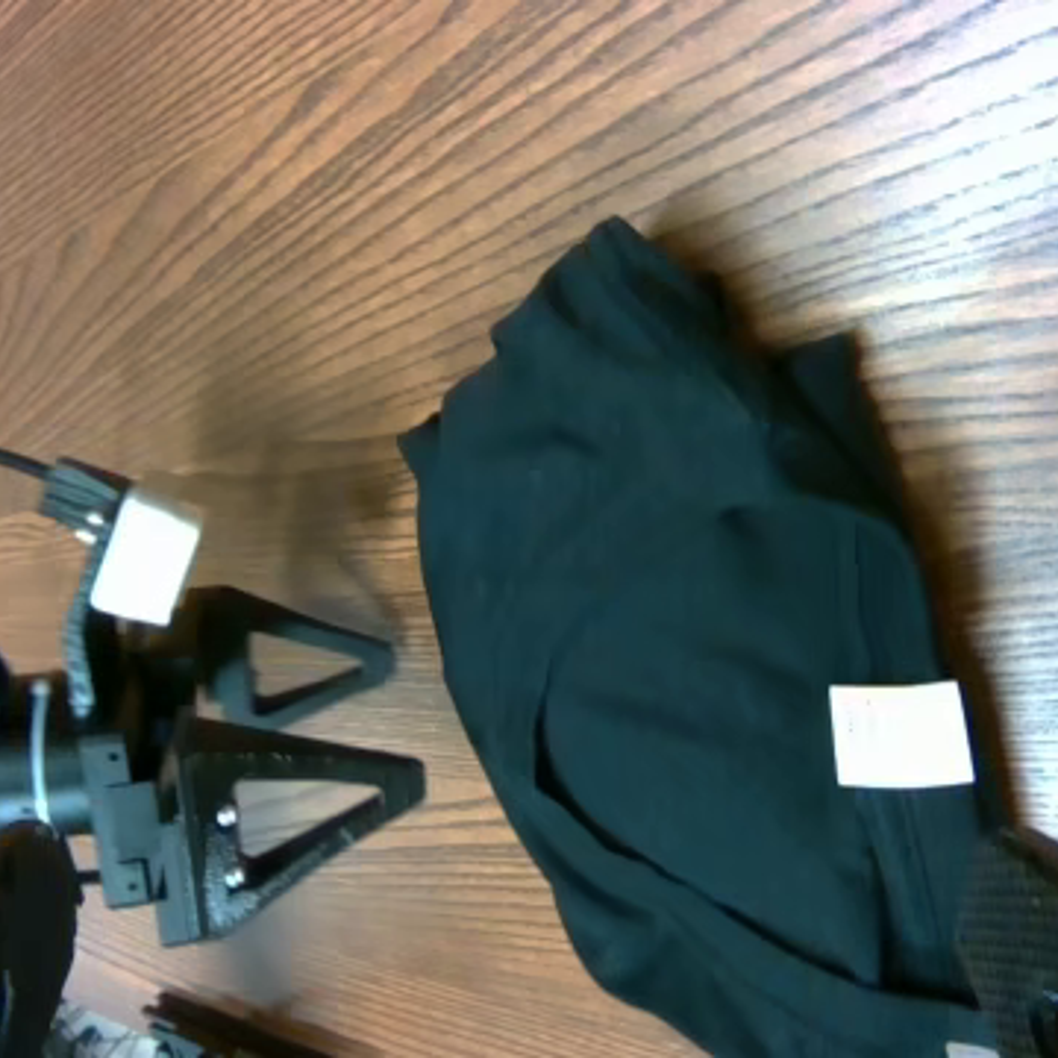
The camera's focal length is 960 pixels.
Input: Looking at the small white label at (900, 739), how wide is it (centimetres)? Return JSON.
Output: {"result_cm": 3.2}
